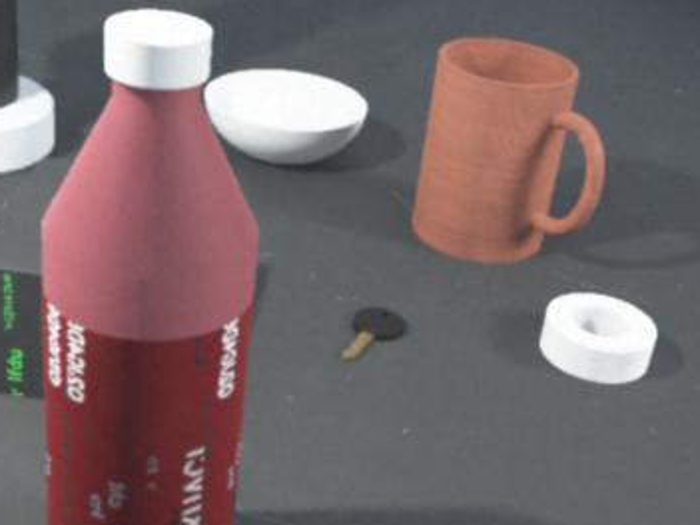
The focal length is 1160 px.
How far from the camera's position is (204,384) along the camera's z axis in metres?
0.363

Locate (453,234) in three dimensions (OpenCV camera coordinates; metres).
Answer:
(0.061, -0.017, 0.686)

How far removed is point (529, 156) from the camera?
66.0 cm

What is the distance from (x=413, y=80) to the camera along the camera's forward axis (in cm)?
95.6

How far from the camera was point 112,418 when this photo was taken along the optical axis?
1.181 feet

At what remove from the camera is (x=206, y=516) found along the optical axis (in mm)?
393

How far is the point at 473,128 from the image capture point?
654 mm

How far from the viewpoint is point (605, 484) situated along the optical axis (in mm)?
517

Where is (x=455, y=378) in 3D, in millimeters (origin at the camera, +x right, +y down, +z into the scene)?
(53, 58, 577)

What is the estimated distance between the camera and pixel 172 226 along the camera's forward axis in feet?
1.105

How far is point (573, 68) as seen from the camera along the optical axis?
0.674 m
